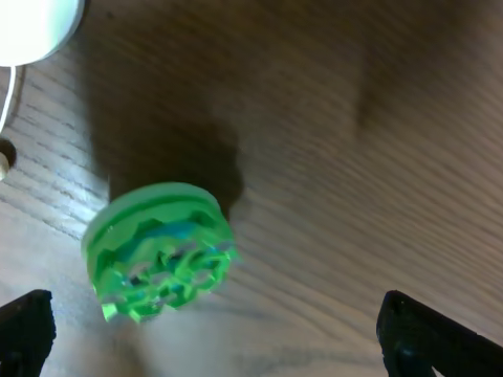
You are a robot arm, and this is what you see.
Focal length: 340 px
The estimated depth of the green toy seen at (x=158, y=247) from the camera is 9.8 centimetres.
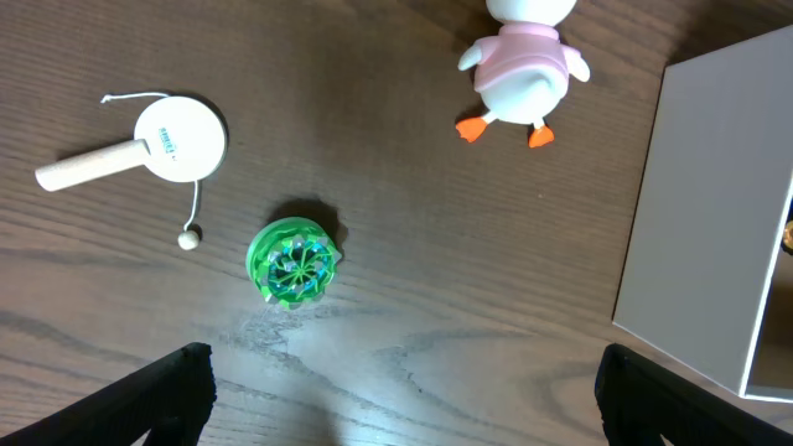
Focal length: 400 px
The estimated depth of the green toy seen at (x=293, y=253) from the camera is 22.9 centimetres.
